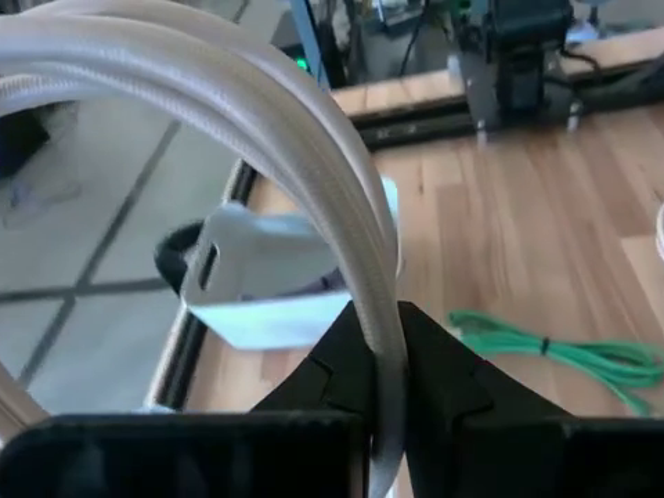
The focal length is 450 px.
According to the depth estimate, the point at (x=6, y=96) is 9.5 cm from the camera.
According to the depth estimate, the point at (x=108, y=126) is 324.4 cm from the camera.
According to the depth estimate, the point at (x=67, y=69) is 7.9 cm from the camera.
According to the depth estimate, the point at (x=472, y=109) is 56.7 cm from the camera.
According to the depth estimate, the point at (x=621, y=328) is 35.2 cm from the camera.
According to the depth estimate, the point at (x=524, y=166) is 51.2 cm from the camera.
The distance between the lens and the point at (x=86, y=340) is 177.5 cm.
